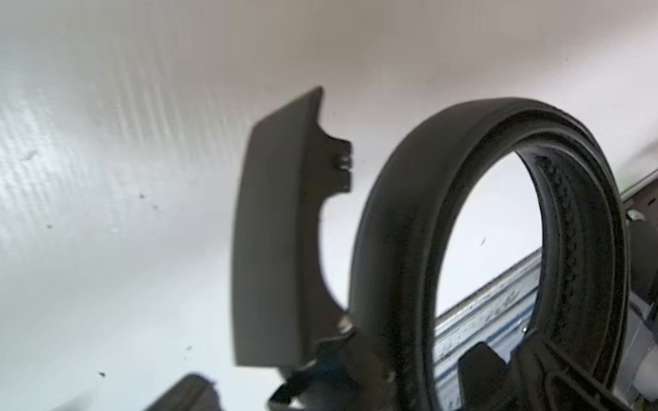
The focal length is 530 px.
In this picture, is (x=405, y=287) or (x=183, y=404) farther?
(x=405, y=287)

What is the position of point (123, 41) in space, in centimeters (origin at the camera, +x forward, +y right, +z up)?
(21.2, -7.0, 5.7)

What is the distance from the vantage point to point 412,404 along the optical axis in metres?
0.155

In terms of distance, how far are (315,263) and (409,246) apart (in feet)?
0.084

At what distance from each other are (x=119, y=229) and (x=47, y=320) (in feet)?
0.141

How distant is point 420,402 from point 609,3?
0.961 feet

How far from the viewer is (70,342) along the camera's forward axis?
0.908 feet

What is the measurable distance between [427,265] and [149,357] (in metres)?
0.190

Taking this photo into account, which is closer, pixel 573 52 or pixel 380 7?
pixel 380 7

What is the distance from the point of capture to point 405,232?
152 mm

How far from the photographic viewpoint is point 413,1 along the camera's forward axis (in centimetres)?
25.3

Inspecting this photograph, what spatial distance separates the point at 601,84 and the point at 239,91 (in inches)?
10.79

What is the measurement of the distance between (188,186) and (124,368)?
91mm

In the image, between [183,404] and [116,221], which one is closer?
[183,404]

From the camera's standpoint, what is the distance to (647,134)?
0.446 metres

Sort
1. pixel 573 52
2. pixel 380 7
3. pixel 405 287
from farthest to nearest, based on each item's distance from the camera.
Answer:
pixel 573 52, pixel 380 7, pixel 405 287

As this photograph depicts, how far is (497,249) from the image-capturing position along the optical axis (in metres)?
0.414

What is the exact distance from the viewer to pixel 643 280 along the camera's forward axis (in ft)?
1.525

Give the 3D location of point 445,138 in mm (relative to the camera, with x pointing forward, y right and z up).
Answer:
(158, 35, 18)

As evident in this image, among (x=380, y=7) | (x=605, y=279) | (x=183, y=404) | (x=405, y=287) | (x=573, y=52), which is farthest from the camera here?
(x=573, y=52)

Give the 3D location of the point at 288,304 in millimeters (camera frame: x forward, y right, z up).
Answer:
(143, -8, -21)

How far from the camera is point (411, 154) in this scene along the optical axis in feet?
0.532

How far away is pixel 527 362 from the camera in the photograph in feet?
0.621
